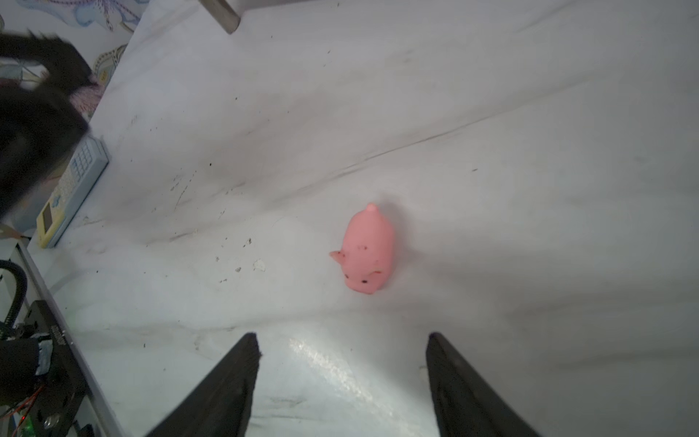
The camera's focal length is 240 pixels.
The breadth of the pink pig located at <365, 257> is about 3.1 centimetres.
